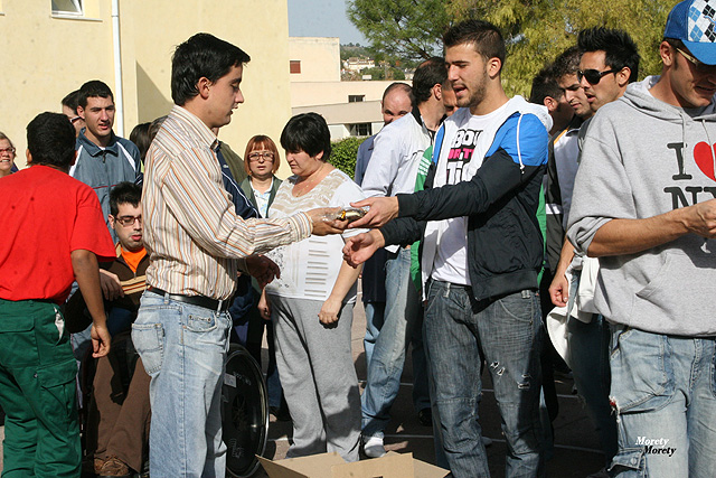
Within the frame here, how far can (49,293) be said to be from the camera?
13.8ft

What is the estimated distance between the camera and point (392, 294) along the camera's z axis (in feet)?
17.6

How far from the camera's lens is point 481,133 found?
366 centimetres

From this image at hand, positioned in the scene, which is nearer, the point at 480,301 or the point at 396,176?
the point at 480,301

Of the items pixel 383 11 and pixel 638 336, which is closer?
pixel 638 336

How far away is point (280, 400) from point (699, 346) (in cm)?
409

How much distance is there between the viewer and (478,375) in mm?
3783

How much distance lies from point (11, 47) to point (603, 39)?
11.1 meters

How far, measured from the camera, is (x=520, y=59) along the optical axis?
23.4 metres

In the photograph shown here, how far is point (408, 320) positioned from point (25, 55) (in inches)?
406

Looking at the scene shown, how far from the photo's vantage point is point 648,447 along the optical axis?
262cm

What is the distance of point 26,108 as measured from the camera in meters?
13.0

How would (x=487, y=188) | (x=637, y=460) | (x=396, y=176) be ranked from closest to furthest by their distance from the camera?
1. (x=637, y=460)
2. (x=487, y=188)
3. (x=396, y=176)

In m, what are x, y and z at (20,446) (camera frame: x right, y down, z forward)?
(-1.86, 1.14, 4.26)

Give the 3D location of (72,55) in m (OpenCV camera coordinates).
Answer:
(-5.01, -3.22, 13.53)

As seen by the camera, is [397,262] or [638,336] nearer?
[638,336]

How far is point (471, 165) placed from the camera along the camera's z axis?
3.63 metres

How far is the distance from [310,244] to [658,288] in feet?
7.55

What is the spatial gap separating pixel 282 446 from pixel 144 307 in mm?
2343

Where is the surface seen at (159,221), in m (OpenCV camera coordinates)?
(-0.88, -0.08, 3.42)

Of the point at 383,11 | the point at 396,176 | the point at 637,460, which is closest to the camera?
the point at 637,460

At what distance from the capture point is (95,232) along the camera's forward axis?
4266mm

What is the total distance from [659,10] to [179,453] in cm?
2195
